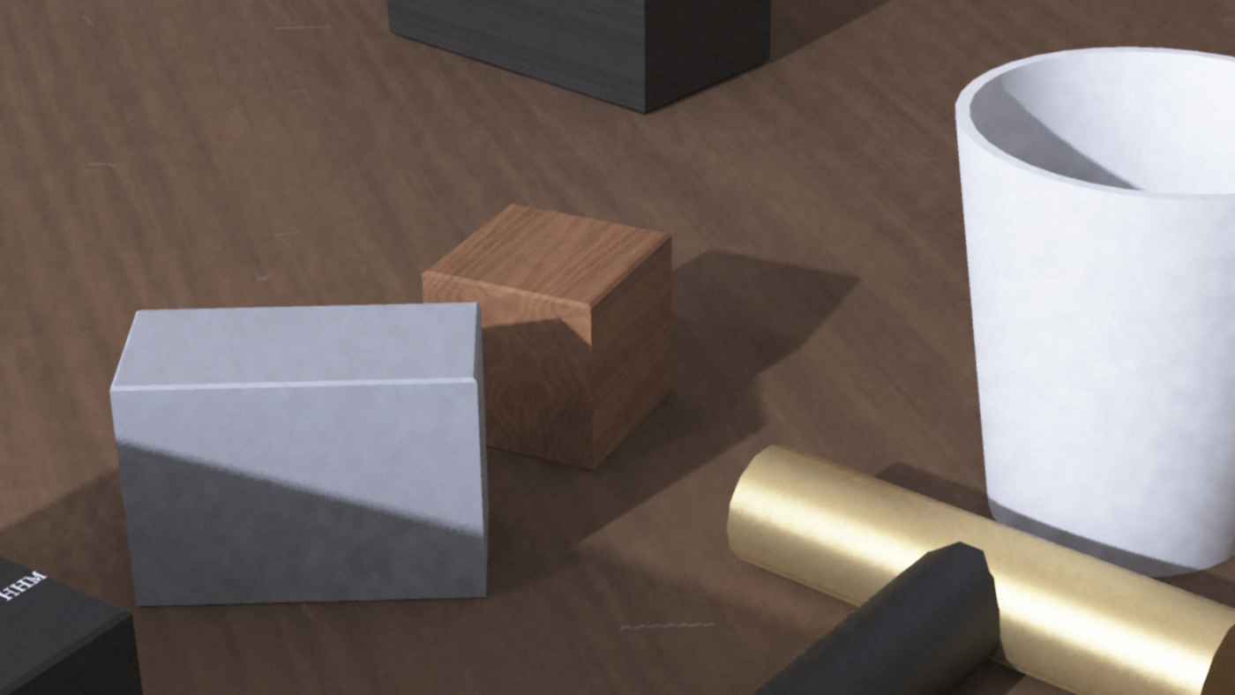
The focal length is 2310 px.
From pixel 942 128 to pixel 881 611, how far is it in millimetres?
317

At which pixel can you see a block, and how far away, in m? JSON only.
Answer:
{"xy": [564, 329], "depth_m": 0.533}

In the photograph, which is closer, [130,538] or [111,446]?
[130,538]

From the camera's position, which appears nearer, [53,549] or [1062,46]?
[53,549]

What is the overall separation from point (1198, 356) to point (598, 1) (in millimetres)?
320

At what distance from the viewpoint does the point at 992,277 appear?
19.25 inches

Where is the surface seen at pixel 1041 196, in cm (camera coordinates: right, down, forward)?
(8.5, -3.0, 46.4)

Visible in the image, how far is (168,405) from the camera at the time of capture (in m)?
0.476

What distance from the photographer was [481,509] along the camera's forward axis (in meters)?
0.490

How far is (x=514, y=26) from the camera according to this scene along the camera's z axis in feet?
2.542

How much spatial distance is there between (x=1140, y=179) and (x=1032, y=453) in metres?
0.076

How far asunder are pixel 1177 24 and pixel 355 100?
294 millimetres

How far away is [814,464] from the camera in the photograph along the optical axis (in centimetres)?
49.9

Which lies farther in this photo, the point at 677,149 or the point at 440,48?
the point at 440,48

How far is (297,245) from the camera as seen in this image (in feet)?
2.178

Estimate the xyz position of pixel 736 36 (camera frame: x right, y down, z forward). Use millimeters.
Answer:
(40, -104, 772)

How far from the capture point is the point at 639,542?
52.1cm

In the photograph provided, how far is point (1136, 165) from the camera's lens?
533mm
